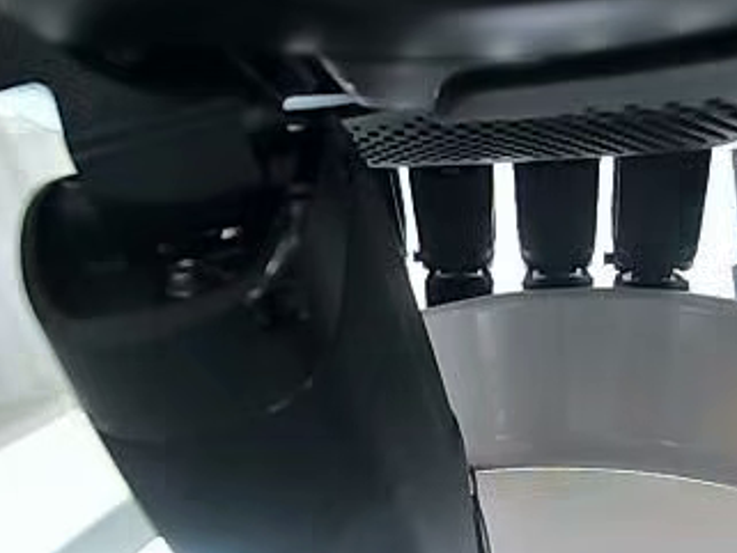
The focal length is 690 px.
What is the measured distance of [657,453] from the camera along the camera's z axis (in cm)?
11.3

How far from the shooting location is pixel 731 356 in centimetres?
11.7

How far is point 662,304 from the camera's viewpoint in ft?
0.40

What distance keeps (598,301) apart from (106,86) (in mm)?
94

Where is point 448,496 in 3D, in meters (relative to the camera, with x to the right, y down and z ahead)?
(0.009, 0.025, 0.075)

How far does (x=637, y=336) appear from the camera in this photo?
12.0 centimetres

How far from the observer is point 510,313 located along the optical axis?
0.426ft

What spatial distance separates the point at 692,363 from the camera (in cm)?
11.6

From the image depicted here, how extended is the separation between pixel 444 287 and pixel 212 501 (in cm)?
9.6

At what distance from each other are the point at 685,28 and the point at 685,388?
0.274 feet

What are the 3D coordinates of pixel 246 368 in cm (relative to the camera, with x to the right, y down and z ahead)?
(-1.0, 0.8, 5.6)

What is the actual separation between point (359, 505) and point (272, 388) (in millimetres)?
17

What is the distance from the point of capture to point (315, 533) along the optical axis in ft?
0.22

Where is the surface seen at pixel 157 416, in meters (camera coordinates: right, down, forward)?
(-0.017, 0.012, 0.059)

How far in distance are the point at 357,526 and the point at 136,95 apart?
43 millimetres

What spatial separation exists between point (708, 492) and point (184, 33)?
11.3 cm

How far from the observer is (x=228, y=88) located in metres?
0.05

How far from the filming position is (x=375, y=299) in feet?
0.20
